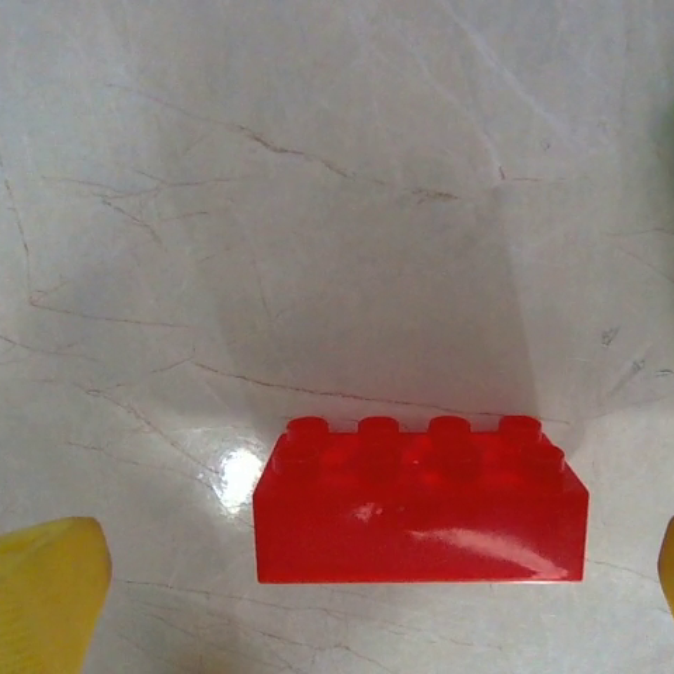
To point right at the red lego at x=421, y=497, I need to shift 0.3 inches to the right and 0.0 inches up.
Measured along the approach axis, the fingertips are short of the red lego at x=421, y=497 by 0.4 inches.
